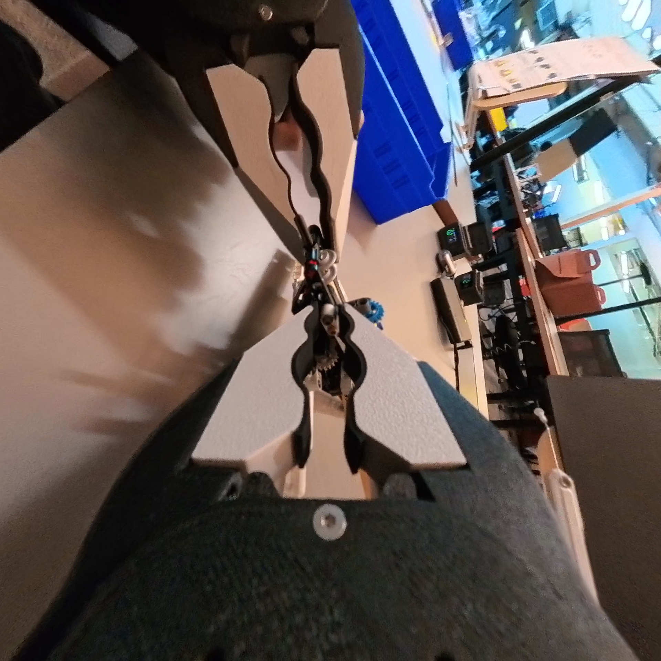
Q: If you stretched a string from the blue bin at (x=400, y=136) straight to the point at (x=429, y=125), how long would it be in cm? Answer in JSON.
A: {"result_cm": 21.0}
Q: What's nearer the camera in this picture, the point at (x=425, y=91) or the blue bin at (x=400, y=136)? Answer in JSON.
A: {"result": "blue bin at (x=400, y=136)"}
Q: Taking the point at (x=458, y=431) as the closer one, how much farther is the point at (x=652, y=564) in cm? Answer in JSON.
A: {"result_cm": 19.6}
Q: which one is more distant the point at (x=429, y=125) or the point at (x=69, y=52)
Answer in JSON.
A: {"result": "point at (x=69, y=52)"}
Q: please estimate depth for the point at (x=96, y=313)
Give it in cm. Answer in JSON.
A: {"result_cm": 15.4}
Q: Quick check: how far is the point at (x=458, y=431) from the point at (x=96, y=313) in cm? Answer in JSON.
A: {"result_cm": 18.7}
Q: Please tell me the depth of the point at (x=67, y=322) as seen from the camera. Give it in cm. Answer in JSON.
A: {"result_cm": 14.5}
